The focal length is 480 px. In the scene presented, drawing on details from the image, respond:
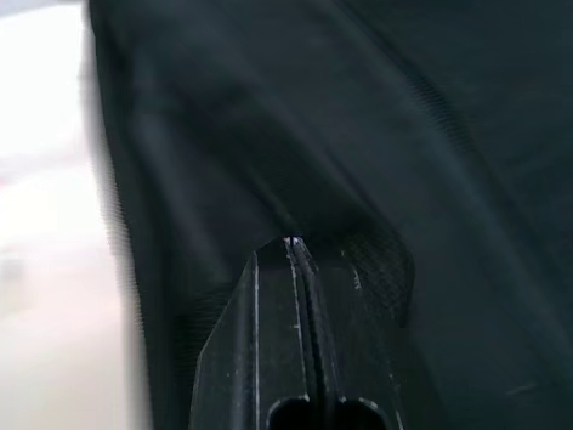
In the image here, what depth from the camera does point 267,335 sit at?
0.213 feet

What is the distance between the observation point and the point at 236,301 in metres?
0.073

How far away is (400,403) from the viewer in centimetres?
5.8

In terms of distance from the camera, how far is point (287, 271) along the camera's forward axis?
7.7 cm

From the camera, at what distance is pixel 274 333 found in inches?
2.57

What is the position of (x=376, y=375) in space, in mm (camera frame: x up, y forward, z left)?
(-20, 61, -11)

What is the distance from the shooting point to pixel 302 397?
5.7 centimetres

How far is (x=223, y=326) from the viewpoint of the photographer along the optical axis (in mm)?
69

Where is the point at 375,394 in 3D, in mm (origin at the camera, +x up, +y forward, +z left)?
(-22, 58, -11)

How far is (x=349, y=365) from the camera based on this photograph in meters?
0.062

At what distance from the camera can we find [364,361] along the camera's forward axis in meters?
0.062
